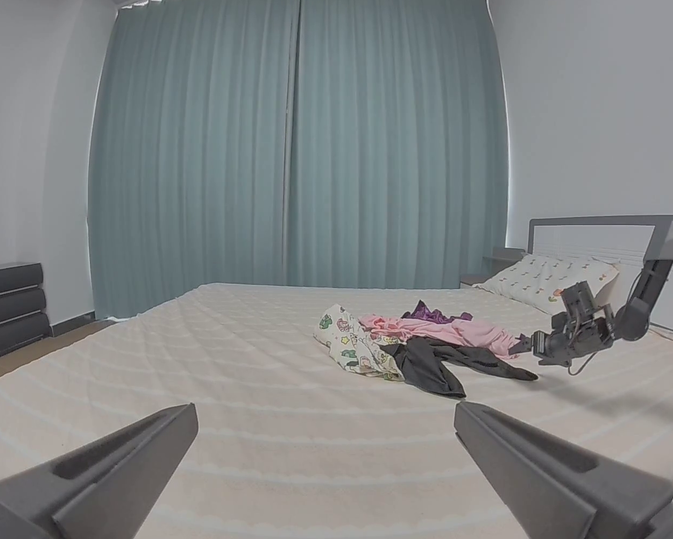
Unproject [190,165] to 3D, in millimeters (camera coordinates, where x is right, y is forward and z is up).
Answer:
(-1034, 1767, 744)

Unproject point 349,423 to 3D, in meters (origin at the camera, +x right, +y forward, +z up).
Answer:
(0.023, 0.413, -0.247)

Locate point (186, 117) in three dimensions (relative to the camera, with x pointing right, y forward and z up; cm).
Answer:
(-108.4, 172.2, 112.0)

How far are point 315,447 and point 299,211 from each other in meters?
1.63

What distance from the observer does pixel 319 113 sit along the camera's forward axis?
1769 millimetres

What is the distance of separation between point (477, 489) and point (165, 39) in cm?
298.2

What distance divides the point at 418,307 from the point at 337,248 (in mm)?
1067

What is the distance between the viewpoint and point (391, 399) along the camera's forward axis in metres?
0.49

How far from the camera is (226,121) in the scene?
1.74 m

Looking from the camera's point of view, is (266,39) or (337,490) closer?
(337,490)

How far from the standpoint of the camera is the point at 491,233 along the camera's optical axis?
1.94 meters

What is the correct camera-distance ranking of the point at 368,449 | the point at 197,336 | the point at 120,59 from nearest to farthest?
1. the point at 368,449
2. the point at 197,336
3. the point at 120,59

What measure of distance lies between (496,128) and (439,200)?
2.496 feet

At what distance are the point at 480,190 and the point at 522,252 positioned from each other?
0.55 meters

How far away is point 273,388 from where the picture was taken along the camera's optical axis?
50.3 centimetres

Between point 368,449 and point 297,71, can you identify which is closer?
point 368,449

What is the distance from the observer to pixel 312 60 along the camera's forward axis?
1718mm

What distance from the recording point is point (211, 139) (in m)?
1.75

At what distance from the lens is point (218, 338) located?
2.387 feet

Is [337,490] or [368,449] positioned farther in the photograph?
[368,449]

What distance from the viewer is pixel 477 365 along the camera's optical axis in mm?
592

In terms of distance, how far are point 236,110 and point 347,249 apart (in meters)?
1.26

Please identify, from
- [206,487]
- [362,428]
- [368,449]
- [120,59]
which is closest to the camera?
[206,487]
